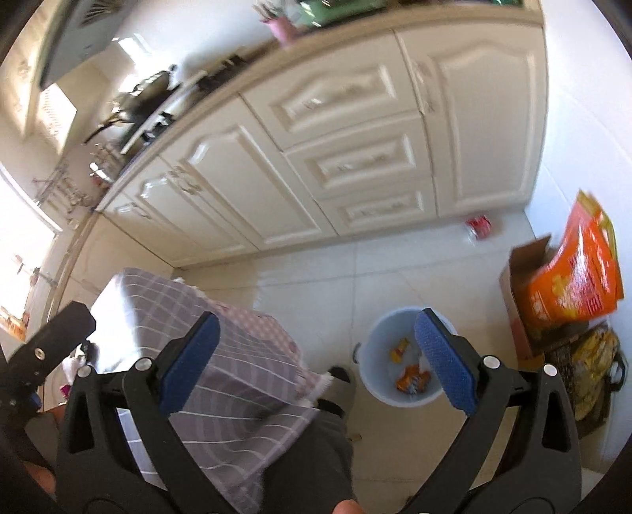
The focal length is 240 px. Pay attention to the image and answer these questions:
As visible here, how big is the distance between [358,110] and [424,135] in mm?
191

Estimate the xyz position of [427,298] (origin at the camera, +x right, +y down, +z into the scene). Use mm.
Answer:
(391, 193, 796)

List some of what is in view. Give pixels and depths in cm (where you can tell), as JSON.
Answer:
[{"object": "red wrapper", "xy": [480, 227], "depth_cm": 78.2}, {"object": "orange bag", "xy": [569, 285]}]

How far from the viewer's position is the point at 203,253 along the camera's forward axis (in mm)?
1288

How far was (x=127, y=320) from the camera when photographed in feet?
0.859

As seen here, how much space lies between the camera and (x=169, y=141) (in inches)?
25.34

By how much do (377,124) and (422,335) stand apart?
0.591 meters

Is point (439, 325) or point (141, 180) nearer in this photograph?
point (439, 325)

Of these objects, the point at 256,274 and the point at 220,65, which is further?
the point at 256,274

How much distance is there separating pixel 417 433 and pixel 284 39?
1428mm

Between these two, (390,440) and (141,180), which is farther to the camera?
(141,180)

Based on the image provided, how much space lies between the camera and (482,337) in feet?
2.061

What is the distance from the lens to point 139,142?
1225 millimetres

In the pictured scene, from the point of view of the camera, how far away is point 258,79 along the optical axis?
0.481 m

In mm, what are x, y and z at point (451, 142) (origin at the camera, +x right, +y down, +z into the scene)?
(375, -285, 569)

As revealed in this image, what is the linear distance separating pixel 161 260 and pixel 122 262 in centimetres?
30.7

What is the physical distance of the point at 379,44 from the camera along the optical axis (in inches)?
14.99

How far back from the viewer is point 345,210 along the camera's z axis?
0.876 meters
